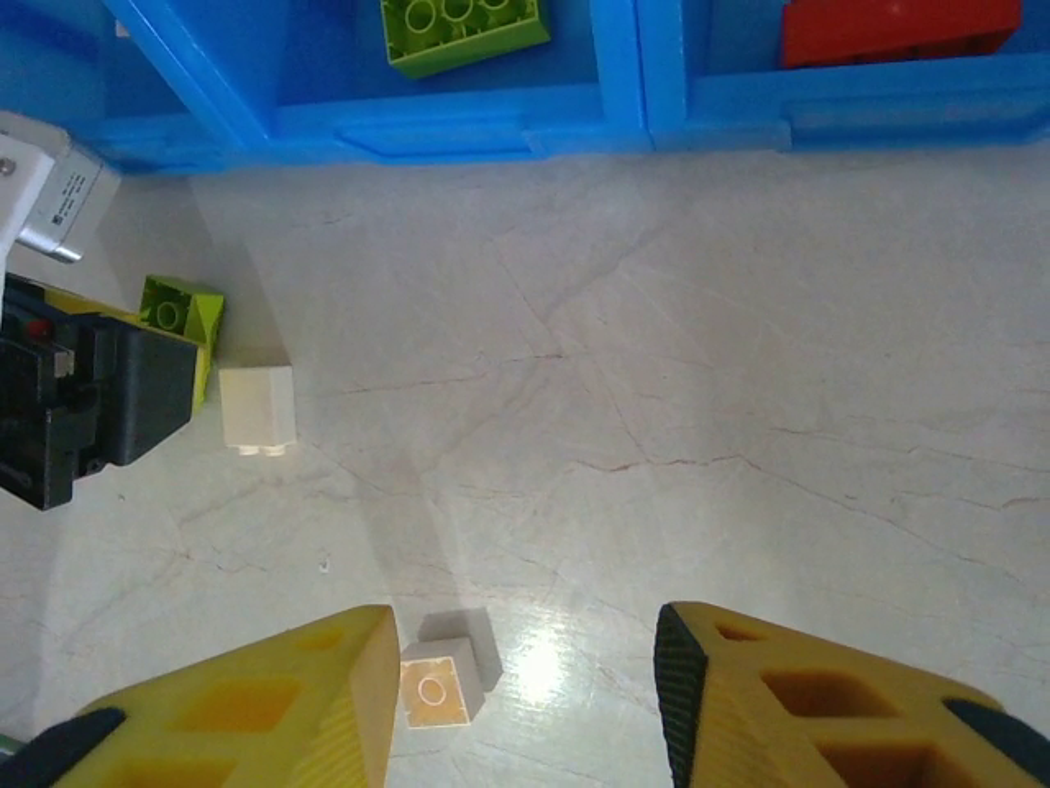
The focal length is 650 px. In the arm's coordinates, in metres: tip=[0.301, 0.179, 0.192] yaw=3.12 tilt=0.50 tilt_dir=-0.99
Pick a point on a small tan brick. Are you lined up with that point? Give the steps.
Small tan brick: pixel (443, 682)
Where the gripper would land: (656, 460)
Offset right in the picture ≈ -0.089 m
Offset up in the picture ≈ -0.098 m
Picture right, in the arm's axes = (cos(yaw), sin(yaw)) = (cos(3.12), sin(3.12)) = (-1.000, 0.022)
Picture up, in the arm's axes = (-sin(yaw), cos(yaw)) = (-0.022, -1.000)
Move = offset right × picture right + offset up × picture up = -0.089 × (-1.000, 0.022) + (-0.098) × (-0.022, -1.000) = (0.091, 0.096) m
Goal = tip + move = (0.301, 0.179) + (0.091, 0.096) = (0.392, 0.275) m
Distance to move = √(0.091² + 0.096²) = 0.132 m
Lined up (within 0.02 m)? 0.132 ≥ 0.02, so no
